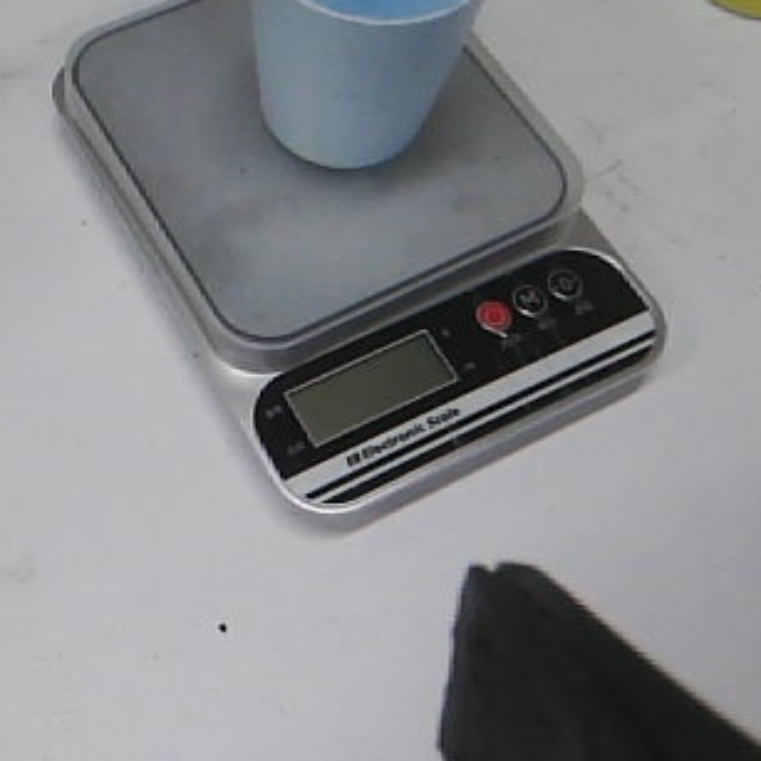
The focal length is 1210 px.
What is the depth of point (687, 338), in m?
0.430
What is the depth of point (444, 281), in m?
0.403
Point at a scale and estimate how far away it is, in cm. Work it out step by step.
Location: (405, 316)
Opposite edges: (179, 310), (536, 114)
Apparent size = √((536 − 179)² + (310 − 114)²) = 407 px
True size ≈ 14.6 cm
Distance = focal length × true size / apparent size = 1210 × 14.6 / 407 = 43.4 cm
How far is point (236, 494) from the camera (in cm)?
39.6
